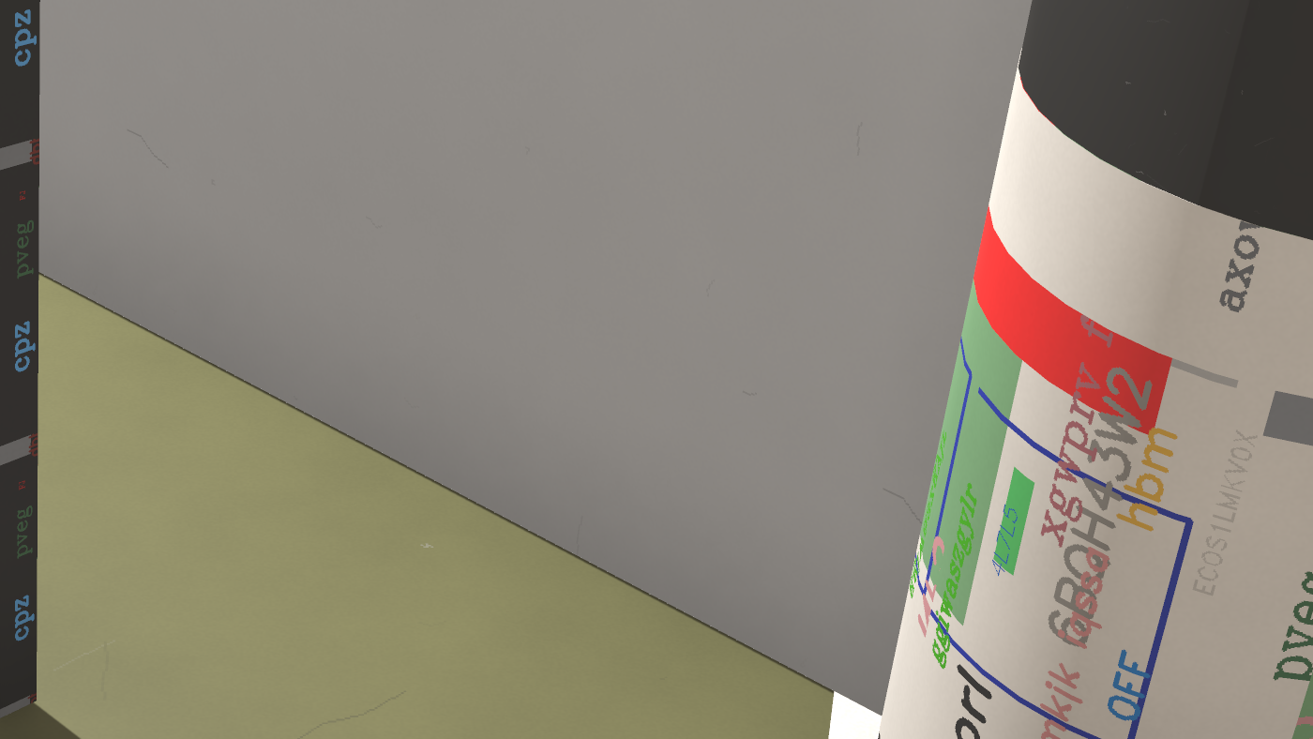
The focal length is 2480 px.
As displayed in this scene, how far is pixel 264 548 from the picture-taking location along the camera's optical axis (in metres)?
0.496

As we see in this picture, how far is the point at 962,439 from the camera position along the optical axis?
358 mm

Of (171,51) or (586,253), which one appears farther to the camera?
(171,51)

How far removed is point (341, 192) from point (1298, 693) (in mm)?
247

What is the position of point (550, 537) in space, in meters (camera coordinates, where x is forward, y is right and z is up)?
(0.509, -0.022, -0.035)

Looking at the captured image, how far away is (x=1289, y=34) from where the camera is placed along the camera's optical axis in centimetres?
29.6

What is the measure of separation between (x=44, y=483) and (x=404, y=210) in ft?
0.303

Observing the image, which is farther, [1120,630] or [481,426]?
[481,426]

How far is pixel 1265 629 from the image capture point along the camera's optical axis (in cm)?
33.1

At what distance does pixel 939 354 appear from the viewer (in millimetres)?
435

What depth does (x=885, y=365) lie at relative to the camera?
443 millimetres

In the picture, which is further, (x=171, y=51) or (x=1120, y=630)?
(x=171, y=51)

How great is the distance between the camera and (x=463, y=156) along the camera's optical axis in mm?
489

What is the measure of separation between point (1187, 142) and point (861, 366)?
14.4 cm

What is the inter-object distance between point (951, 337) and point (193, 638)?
15.3 centimetres

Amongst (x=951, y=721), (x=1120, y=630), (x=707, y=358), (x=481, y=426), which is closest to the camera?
(x=1120, y=630)

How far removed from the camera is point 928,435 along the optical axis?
0.442m

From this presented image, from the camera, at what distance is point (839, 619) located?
1.539 feet

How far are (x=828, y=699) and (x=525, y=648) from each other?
0.193 ft

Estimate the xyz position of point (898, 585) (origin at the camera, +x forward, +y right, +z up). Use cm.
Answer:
(45.8, 4.5, -4.0)

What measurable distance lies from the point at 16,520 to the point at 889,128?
0.163 metres

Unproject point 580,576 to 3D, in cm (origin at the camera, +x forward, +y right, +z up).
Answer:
(50.1, -1.5, -4.2)

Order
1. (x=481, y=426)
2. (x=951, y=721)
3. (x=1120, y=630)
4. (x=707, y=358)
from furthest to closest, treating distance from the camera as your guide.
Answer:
(x=481, y=426) → (x=707, y=358) → (x=951, y=721) → (x=1120, y=630)
